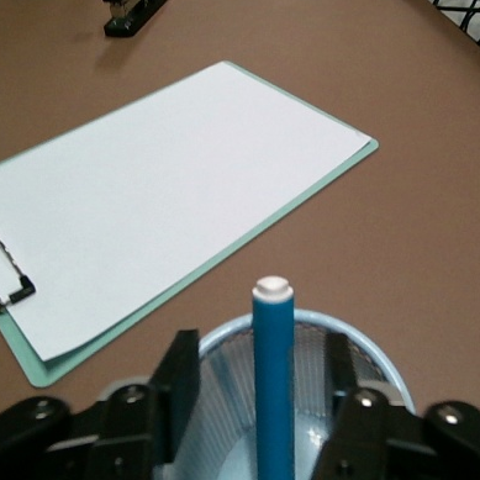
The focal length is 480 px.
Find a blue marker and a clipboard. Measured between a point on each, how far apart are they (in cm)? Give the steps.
Blue marker: at (274, 320), depth ≈ 16.7 cm
Clipboard: at (167, 140), depth ≈ 43.1 cm
Offset in the image plane ≈ 14.0 cm
Depth offset = 43.1 - 16.7 = 26.4 cm
Distance = sqrt(offset in the image plane^2 + depth offset^2) = sqrt(14.0^2 + 26.4^2) = 29.9 cm
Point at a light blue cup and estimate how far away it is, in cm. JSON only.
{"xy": [220, 442], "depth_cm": 19.7}
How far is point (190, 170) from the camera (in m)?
0.398
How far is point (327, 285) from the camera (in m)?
0.313
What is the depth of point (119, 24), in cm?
58.9
